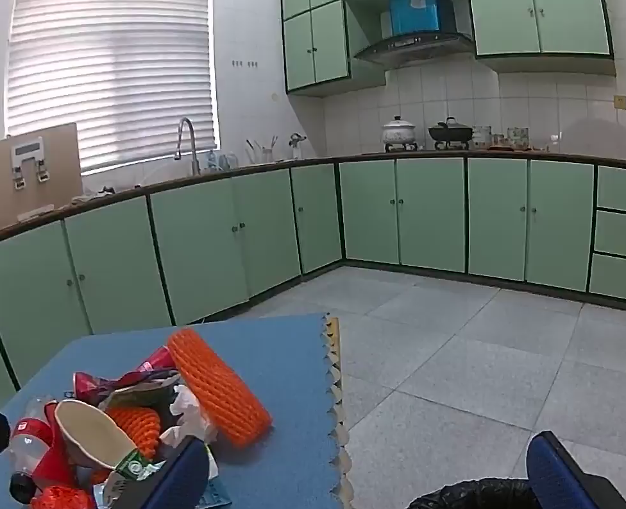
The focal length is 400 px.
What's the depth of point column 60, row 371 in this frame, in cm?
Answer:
57.3 cm from the camera.
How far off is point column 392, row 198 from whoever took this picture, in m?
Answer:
Point column 392, row 198 sits about 2.465 m away.
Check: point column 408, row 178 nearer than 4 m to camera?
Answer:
Yes.
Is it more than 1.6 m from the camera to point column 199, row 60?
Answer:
Yes.
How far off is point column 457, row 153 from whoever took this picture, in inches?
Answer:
Estimated at 82.6 in.
